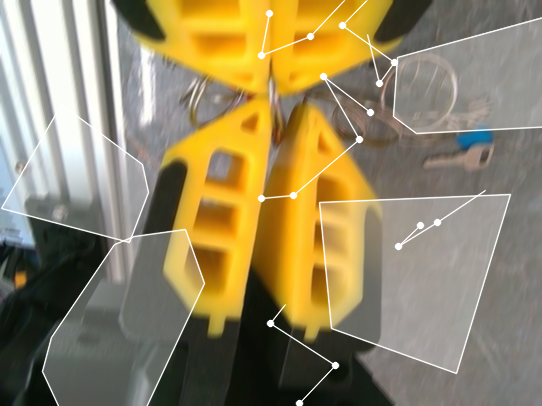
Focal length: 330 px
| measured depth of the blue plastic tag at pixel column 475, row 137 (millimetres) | 265 |
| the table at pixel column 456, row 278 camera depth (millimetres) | 358 |
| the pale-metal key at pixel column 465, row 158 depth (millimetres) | 277 |
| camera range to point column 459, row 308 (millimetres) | 386 |
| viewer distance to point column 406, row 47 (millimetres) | 234 |
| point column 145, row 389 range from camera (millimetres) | 68 |
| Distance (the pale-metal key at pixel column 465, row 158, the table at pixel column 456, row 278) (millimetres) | 149 |
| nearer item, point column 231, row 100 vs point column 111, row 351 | point column 111, row 351 |
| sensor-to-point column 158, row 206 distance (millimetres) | 75 |
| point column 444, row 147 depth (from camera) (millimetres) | 274 |
